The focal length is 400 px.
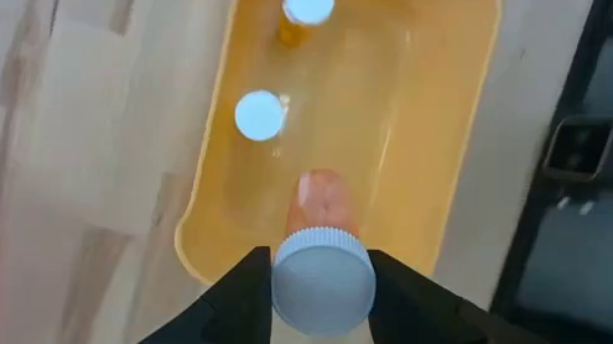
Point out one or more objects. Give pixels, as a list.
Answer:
- pink medicine bottle (320, 204)

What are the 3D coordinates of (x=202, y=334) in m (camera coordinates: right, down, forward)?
(-0.016, 0.025, 0.060)

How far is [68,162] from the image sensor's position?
0.255 meters

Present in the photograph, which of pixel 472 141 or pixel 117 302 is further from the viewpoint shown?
pixel 472 141

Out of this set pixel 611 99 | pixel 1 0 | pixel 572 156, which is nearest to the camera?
pixel 1 0

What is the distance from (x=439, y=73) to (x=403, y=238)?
10.4 centimetres

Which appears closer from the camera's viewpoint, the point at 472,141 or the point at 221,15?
the point at 221,15

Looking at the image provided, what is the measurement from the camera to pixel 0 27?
0.241 meters

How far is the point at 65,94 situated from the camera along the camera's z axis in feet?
0.825

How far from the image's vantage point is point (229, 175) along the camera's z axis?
275 mm

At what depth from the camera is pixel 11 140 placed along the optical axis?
0.247 meters

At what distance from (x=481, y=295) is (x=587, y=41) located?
212 mm

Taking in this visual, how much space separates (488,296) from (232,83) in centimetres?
26.0

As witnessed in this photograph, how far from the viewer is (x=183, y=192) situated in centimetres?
27.2

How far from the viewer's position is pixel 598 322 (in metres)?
0.351

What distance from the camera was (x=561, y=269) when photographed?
13.31 inches

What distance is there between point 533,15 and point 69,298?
392 millimetres

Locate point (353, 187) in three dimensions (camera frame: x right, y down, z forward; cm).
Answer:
(3.3, 1.2, 29.3)
